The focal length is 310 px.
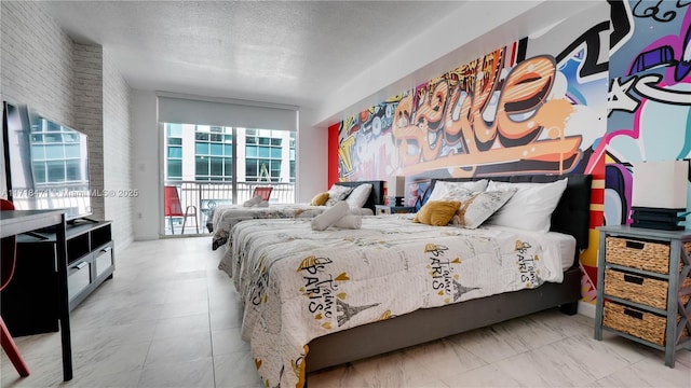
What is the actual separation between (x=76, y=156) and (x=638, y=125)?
4.42 metres

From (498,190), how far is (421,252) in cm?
136

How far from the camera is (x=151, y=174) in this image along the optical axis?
17.9ft

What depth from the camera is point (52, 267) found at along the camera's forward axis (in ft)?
6.47

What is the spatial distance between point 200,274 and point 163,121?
11.5ft

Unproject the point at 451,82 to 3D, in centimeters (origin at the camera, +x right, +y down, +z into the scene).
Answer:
(120, -126, 347)

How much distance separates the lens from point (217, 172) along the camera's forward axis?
696cm

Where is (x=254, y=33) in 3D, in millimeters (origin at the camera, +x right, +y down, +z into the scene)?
(-967, -1699, 3264)

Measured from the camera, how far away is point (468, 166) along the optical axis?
3.27m

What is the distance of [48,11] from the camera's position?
2893 millimetres

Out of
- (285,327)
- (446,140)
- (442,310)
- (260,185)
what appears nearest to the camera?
(285,327)

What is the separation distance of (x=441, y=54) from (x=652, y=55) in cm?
152

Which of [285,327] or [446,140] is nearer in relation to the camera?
[285,327]

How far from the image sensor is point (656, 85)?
1926mm

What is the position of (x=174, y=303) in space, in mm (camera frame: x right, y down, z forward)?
(-1363, 873, 2453)

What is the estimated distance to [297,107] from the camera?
6383 mm

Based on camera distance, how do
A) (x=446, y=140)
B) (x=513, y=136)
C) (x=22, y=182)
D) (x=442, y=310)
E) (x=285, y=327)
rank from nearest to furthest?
(x=285, y=327)
(x=442, y=310)
(x=22, y=182)
(x=513, y=136)
(x=446, y=140)

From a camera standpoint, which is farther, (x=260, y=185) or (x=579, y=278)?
(x=260, y=185)

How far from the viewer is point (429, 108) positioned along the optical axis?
3.82m

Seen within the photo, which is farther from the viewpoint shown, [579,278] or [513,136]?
[513,136]

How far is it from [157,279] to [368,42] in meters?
3.35

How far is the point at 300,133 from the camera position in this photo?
256 inches

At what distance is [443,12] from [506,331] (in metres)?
2.68
